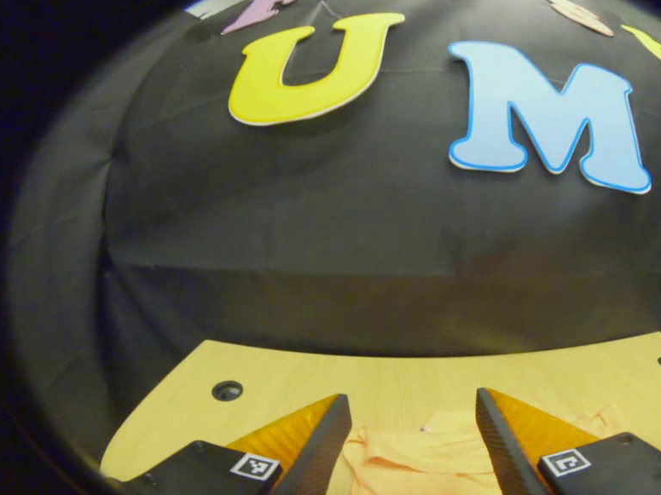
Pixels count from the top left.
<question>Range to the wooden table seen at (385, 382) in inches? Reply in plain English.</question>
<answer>Close to 14.7 in.</answer>
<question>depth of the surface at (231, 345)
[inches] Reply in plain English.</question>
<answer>I'd estimate 20.4 in.</answer>
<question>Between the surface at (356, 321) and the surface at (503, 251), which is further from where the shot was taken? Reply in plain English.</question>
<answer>It would be the surface at (356, 321).</answer>
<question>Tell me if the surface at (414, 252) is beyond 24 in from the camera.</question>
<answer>nope</answer>
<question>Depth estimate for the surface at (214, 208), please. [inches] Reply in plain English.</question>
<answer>Somewhere near 19.7 in.</answer>
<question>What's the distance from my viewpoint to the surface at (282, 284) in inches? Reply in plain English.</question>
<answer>I'd say 18.6 in.</answer>
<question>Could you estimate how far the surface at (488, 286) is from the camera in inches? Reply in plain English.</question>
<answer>That's 14.6 in.</answer>
